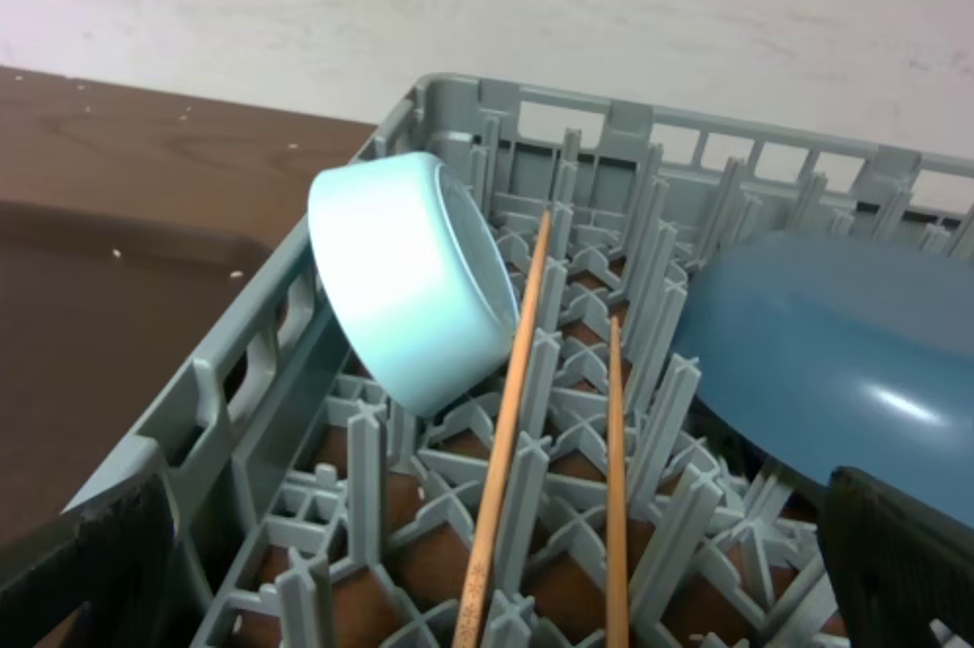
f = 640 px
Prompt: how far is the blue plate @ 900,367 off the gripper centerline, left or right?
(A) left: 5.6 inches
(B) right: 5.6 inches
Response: (B) right: 5.6 inches

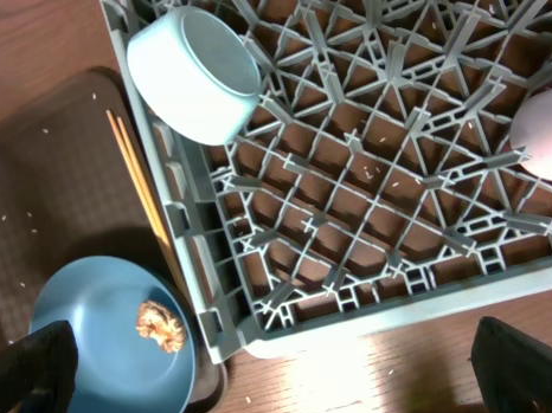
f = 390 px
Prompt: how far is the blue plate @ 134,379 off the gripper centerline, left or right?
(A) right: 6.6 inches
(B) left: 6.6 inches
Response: (B) left: 6.6 inches

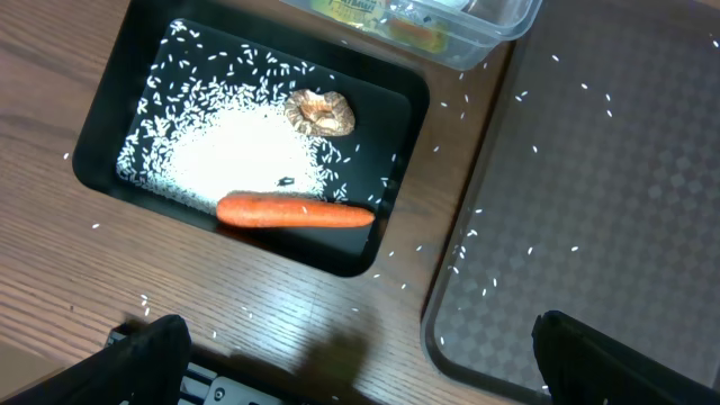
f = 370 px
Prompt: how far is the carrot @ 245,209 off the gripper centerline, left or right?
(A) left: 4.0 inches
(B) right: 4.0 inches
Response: (A) left: 4.0 inches

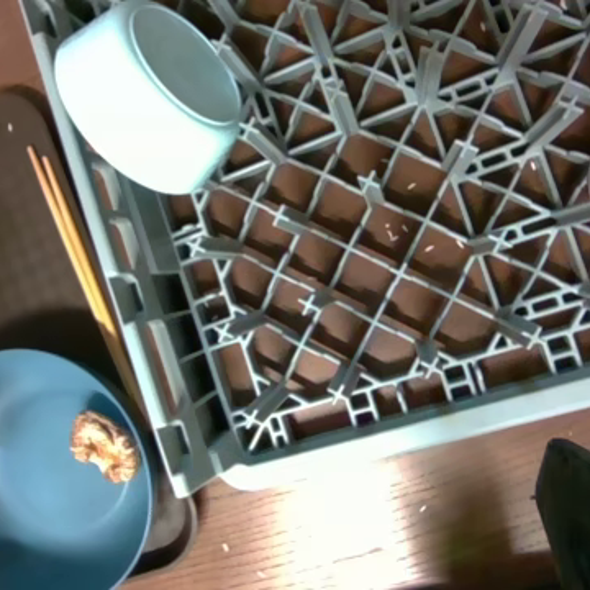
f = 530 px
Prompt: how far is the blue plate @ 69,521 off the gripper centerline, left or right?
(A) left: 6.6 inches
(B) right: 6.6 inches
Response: (A) left: 6.6 inches

